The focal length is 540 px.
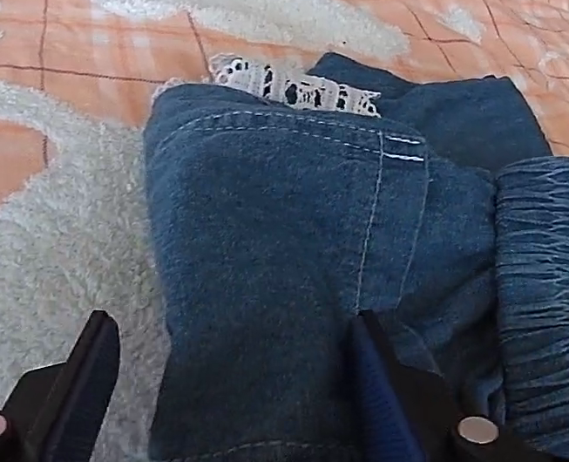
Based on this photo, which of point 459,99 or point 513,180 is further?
point 459,99

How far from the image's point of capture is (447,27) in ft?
1.04

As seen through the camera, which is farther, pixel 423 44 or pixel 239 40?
pixel 423 44

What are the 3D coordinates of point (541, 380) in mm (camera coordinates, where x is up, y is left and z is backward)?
(-37, -63, -117)

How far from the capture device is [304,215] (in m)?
0.13

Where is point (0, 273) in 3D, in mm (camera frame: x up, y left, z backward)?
(-14, 88, -151)

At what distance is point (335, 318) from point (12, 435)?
0.07 meters

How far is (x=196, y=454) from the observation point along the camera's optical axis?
0.310ft

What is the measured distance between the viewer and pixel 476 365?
5.00 inches

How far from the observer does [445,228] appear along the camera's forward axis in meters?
0.14

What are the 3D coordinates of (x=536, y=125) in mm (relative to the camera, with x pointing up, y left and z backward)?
(49, -123, -236)

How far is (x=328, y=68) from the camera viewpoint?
248mm

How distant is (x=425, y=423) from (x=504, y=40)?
0.32 meters

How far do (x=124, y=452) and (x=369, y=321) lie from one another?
7.7cm

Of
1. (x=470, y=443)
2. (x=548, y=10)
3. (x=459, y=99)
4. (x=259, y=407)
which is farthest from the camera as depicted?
(x=548, y=10)

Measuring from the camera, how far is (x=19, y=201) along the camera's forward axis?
0.17 m

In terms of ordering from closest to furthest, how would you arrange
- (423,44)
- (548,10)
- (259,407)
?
1. (259,407)
2. (423,44)
3. (548,10)

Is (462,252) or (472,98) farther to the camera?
(472,98)

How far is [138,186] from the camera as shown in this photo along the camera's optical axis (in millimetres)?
187

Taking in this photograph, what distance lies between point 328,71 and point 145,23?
9.3 cm

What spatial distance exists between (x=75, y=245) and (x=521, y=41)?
0.32 meters

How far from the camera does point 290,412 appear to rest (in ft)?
0.33
